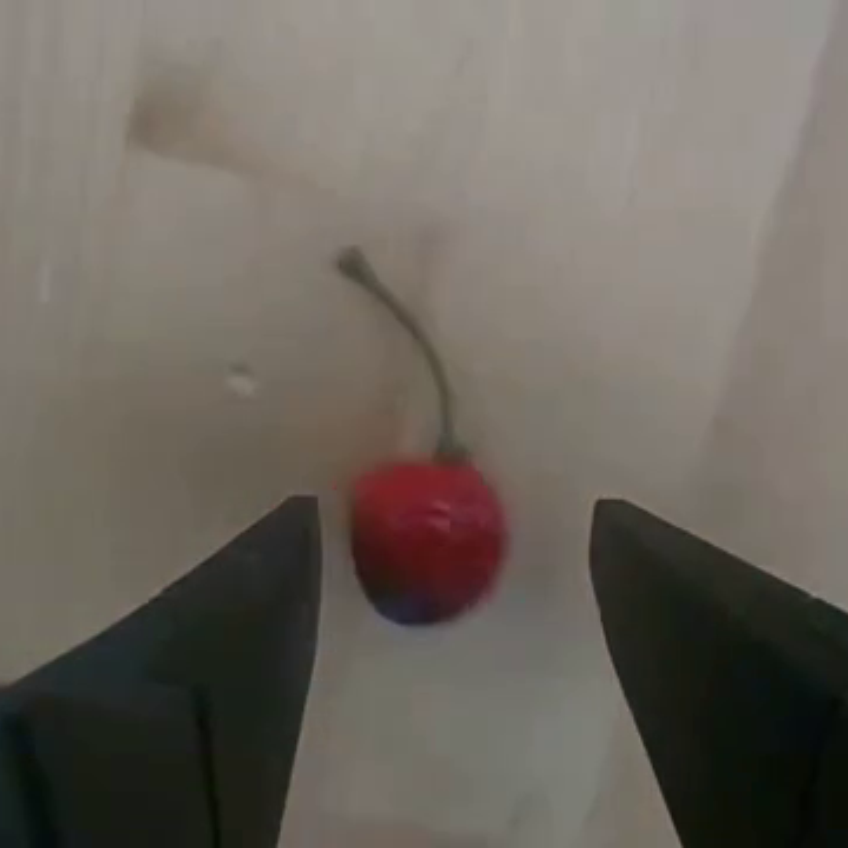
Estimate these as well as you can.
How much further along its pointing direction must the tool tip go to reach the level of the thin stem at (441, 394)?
12 mm
